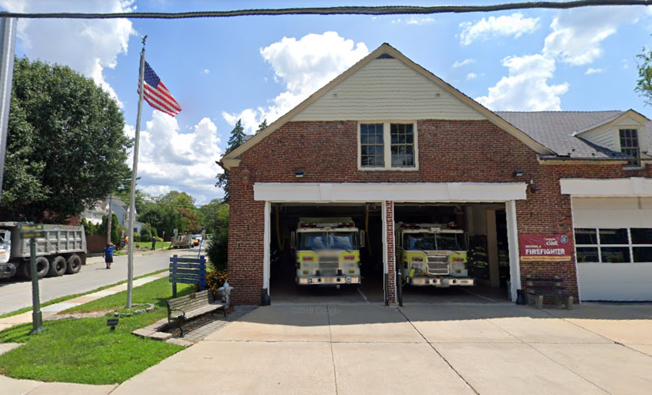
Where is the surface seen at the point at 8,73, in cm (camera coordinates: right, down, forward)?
(-404, -158, 441)

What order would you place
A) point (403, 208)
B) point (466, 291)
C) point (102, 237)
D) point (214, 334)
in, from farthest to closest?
point (102, 237)
point (403, 208)
point (466, 291)
point (214, 334)

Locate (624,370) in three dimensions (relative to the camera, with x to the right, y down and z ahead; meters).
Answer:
(4.99, 2.89, 5.79)

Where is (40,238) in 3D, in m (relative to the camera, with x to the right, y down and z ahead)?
(-14.22, 2.07, 17.27)

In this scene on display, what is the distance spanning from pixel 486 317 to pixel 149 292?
11.1 m

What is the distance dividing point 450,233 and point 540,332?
5.31 metres

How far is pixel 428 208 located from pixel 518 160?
5.89 m

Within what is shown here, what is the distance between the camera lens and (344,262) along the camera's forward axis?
11.9m

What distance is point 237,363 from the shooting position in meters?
5.90

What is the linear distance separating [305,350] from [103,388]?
127 inches

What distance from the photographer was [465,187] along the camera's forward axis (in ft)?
36.5

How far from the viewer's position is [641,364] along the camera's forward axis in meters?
6.05

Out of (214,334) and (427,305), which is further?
(427,305)

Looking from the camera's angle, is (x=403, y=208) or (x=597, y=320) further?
(x=403, y=208)

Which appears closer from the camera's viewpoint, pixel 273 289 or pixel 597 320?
pixel 597 320

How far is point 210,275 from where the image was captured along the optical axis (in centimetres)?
1123

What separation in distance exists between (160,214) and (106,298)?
57256 mm

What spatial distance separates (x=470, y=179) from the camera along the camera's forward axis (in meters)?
11.2

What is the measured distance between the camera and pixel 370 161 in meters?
11.5

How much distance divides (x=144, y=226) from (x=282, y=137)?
53640 millimetres

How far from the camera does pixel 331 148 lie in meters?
11.2

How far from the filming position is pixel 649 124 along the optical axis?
49.2 feet

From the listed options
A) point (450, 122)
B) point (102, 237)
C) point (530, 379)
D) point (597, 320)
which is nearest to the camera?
point (530, 379)
